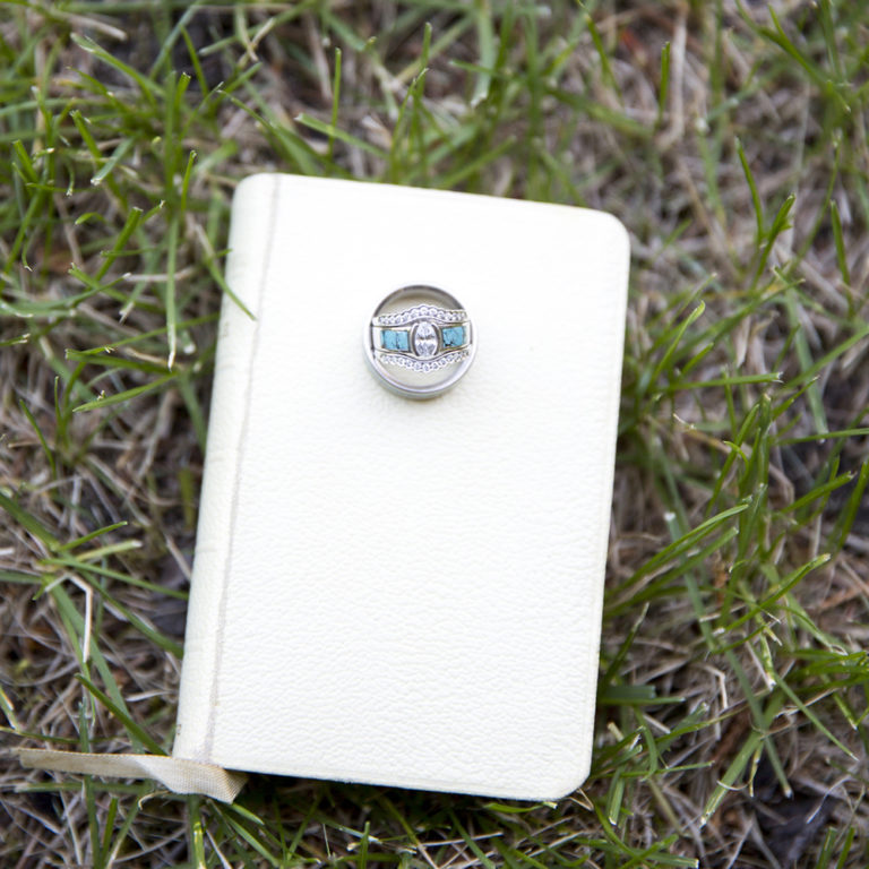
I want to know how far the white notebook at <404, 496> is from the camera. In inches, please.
11.7 in.
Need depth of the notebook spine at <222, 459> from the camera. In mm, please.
300 mm.
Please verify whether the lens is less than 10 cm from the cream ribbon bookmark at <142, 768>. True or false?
False.
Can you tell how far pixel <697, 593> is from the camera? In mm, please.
323 mm.
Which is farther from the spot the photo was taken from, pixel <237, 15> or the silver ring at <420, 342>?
Pixel <237, 15>.
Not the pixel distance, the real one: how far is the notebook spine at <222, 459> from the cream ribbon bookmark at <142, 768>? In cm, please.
6.1 cm.
